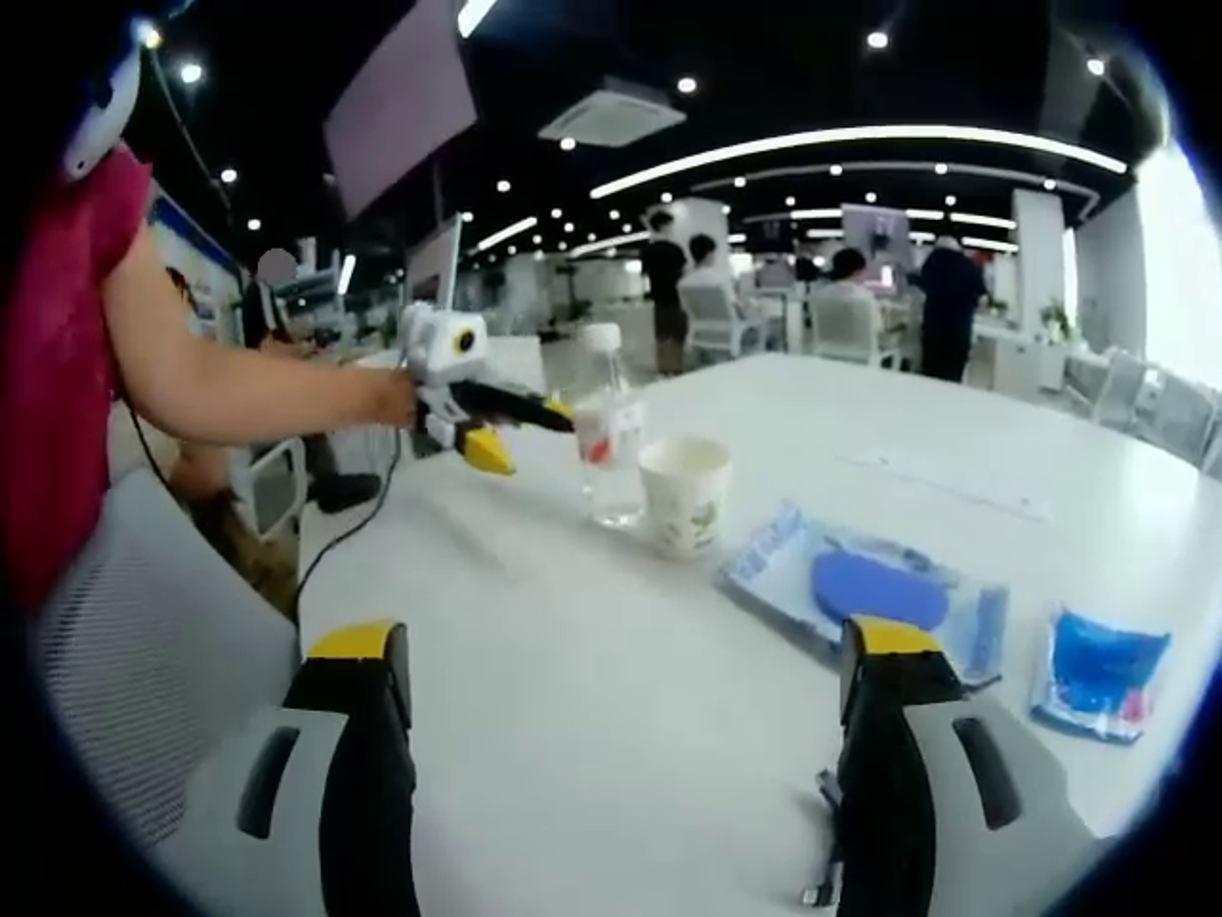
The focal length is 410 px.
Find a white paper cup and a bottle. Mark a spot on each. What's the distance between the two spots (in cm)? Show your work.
White paper cup: pixel (680, 514), depth ≈ 28.9 cm
Bottle: pixel (608, 411), depth ≈ 32.9 cm
Offset in the image plane ≈ 9.5 cm
Depth offset = 32.9 − 28.9 = 4.0 cm
Straight-line distance = √(offset in the image plane² + depth offset²) = √(9.5² + 4.0²) = 10.3 cm
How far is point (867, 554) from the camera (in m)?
0.267
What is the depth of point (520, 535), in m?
0.363
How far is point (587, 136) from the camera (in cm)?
277.0
